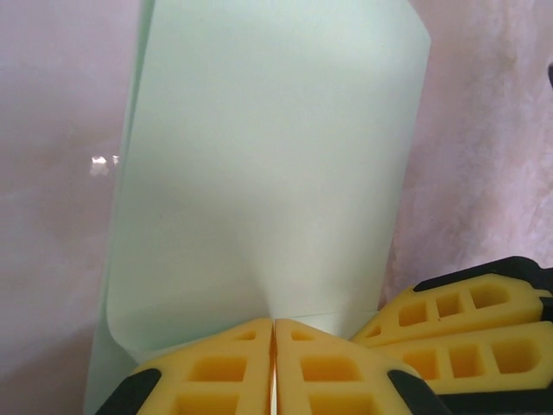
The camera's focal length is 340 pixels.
[request] what in-plane offset gets the end effector aligned with the paper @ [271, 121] in the wrist cam view
a. 0 centimeters to the left, then 5 centimeters down
b. 0 centimeters to the left, then 5 centimeters up
[reply] b
